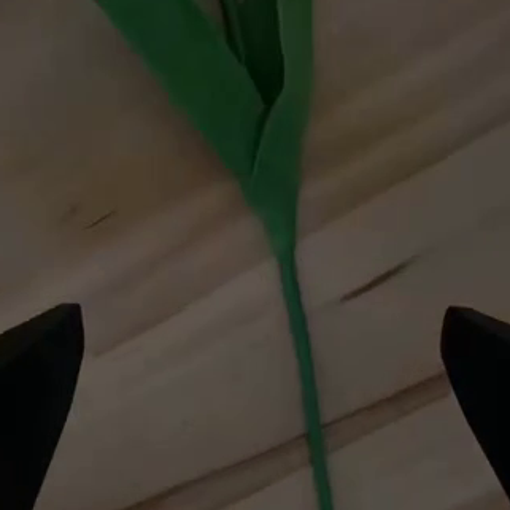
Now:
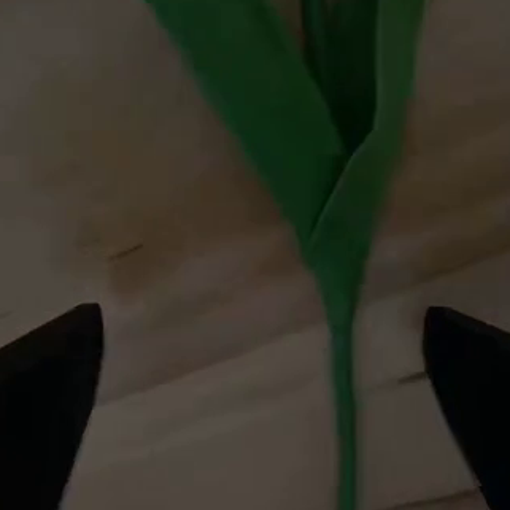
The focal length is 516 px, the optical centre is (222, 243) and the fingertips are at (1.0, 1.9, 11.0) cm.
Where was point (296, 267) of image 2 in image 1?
[242, 214]
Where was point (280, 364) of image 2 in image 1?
[240, 299]
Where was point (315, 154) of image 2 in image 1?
[245, 117]
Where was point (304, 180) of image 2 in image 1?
[238, 138]
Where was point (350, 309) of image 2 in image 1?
[291, 241]
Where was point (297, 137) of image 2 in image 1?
[229, 104]
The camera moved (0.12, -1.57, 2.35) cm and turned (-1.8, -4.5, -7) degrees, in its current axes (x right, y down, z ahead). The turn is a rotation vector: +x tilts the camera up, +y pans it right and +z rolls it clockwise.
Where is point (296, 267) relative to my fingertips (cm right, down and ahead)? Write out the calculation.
Match in image 1: (242, 214)
Lens distortion: small
Without the rotation = (242, 214) rotated by (1.8, 4.5, 7) degrees = (287, 203)
Disparity in y = 203 - 267 = -64 px
Pixels from centre = 203 - 243 = -40 px
Depth = (focal length * move down - pixels from centre * move ahead) / disparity = (516 * (-1.57) - (-40) * 2.35) / (-64) = (-810.12 - (-94)) / (-64) = -716.12 / (-64) = 11.2 cm
Right of the camera = (x - centre x) * depth / focal length = (296 - 222) * 11.2 / 516 = 1.6 cm
Down from the camera = (y - centre y) * depth / focal length = (267 - 243) * 11.2 / 516 = 0.5 cm
From the fingertips = (right, down, depth) - fingertips = (1.6, 0.5, 11.2) - (1.0, 1.9, 11.0) = (0.6, -1.4, 0.2) cm
Between the fingers? maybe
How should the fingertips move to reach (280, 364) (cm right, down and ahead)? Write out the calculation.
Match in image 1: (240, 299)
Lens distortion: small
Without the rotation = (240, 299) rotated by (1.8, 4.5, 7) degrees = (275, 287)
Disparity in y = 287 - 364 = -77 px
Pixels from centre = 287 - 243 = 44 px
Depth = (focal length * move down - pixels from centre * move ahead) / disparity = (516 * (-1.57) - 44 * 2.35) / (-77) = (-810.12 - 103.4) / (-77) = -913.52 / (-77) = 11.9 cm
Right of the camera = (x - centre x) * depth / focal length = (280 - 222) * 11.9 / 516 = 1.3 cm
Down from the camera = (y - centre y) * depth / focal length = (364 - 243) * 11.9 / 516 = 2.8 cm
From the fingertips = (right, down, depth) - fingertips = (1.3, 2.8, 11.9) - (1.0, 1.9, 11.0) = (0.3, 0.9, 0.9) cm
Between the fingers? maybe
